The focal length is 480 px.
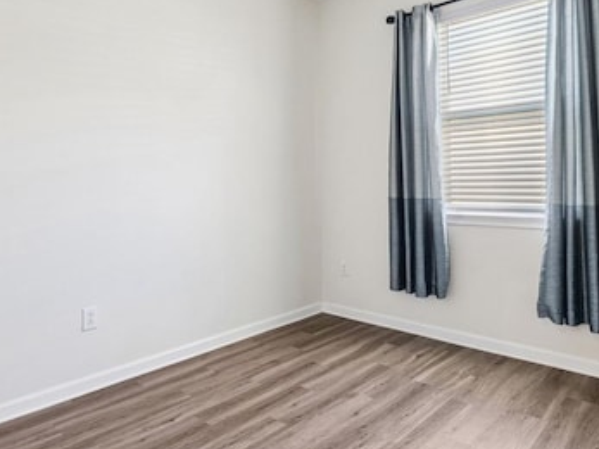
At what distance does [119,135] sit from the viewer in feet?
8.92

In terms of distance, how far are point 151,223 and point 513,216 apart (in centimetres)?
224

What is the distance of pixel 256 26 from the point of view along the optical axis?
3.48 m

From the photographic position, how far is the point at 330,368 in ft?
9.68

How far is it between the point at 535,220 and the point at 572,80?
2.76ft

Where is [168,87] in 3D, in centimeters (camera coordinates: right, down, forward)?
(-82, -87, 294)

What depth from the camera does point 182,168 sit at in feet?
10.1

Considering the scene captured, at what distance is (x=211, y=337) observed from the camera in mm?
3314

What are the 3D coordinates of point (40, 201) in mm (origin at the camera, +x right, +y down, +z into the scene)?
(-1308, -125, 2427)

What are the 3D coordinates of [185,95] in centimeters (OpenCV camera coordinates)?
(-74, -84, 304)

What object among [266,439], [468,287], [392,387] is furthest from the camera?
[468,287]

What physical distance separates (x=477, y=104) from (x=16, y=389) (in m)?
3.09

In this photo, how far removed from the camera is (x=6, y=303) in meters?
2.36

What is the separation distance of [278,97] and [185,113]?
0.91 metres

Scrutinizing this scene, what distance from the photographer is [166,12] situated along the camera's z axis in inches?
114

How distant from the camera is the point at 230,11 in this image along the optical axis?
3.28m

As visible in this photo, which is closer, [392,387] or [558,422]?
[558,422]

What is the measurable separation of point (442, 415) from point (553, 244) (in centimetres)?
116

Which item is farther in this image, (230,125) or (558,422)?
(230,125)

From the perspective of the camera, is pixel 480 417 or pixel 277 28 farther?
pixel 277 28

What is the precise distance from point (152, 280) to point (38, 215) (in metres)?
0.78

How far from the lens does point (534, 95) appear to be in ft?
9.36

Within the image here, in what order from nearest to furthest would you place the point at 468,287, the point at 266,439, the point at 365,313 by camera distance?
the point at 266,439 < the point at 468,287 < the point at 365,313
